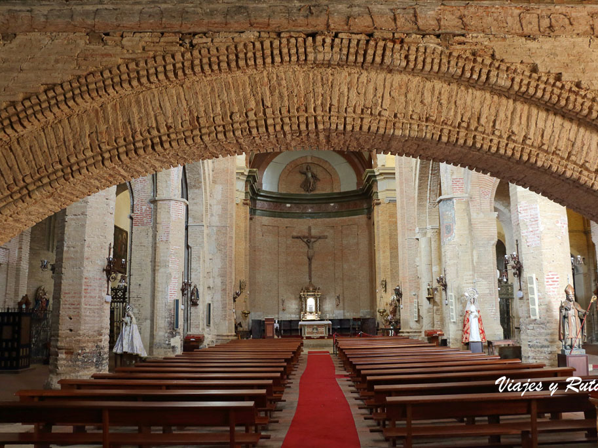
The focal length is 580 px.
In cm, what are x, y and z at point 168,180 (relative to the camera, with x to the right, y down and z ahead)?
(-340, -112, 1523)

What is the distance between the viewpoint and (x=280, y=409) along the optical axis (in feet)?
28.2

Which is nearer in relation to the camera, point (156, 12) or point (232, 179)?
point (156, 12)

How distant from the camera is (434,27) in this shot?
5.70 metres

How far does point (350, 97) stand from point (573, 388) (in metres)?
3.80

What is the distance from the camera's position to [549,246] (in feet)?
37.8

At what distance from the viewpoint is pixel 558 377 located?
695 centimetres

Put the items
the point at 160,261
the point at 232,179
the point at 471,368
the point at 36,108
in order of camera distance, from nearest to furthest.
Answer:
the point at 36,108 < the point at 471,368 < the point at 160,261 < the point at 232,179

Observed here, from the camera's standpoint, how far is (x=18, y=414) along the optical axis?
5.46 meters

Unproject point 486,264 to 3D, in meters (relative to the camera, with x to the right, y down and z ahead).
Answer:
(4.91, 1.06, 15.21)

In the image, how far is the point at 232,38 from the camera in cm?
563

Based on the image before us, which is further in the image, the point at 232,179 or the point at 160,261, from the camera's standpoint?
the point at 232,179

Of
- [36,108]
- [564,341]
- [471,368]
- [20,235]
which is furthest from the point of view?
[20,235]

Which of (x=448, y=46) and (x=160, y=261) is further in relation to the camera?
(x=160, y=261)

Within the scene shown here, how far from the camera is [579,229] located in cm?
2447

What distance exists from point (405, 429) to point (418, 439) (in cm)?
99

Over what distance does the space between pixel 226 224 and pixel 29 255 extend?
21.6 feet

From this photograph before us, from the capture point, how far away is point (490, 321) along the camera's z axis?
48.2ft

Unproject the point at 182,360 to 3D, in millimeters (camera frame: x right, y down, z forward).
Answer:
(-2028, 2371, 10193)

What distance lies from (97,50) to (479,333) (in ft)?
35.4

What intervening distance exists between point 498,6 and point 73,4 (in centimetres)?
414

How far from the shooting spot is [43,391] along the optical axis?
6.11 metres

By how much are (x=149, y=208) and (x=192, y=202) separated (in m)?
3.68
